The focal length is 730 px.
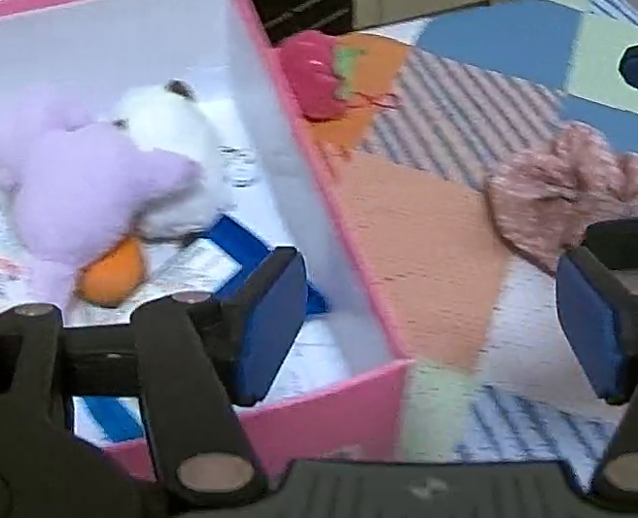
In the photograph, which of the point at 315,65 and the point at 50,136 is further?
the point at 315,65

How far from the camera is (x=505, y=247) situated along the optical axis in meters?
0.416

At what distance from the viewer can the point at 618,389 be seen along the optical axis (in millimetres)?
106

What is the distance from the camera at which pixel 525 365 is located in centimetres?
36.9

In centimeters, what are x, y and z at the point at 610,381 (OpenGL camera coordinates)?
(4.5, -2.1, -10.8)

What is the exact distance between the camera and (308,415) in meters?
0.248

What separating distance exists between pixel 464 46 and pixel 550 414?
309mm

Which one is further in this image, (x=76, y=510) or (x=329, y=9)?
(x=329, y=9)

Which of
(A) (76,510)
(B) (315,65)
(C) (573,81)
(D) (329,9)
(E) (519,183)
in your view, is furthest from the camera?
(D) (329,9)

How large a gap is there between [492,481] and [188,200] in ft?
1.111

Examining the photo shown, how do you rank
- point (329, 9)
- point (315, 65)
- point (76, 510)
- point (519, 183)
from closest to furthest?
point (76, 510) < point (519, 183) < point (315, 65) < point (329, 9)

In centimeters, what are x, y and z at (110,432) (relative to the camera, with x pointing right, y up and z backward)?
(-9.9, -8.5, -33.0)

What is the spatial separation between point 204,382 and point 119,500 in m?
0.026

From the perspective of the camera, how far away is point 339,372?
1.146 ft

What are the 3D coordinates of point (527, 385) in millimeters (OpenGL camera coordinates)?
(104, -68, -361)

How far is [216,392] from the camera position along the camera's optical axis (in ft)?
0.279

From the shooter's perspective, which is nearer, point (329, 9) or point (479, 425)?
point (479, 425)

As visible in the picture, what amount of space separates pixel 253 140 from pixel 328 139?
55mm

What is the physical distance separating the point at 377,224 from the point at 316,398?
0.205 m

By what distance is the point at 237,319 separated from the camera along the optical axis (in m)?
0.119

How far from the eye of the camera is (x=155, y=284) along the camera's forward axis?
0.371m

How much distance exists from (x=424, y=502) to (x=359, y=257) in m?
0.219

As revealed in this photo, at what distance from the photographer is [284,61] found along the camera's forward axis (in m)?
0.470
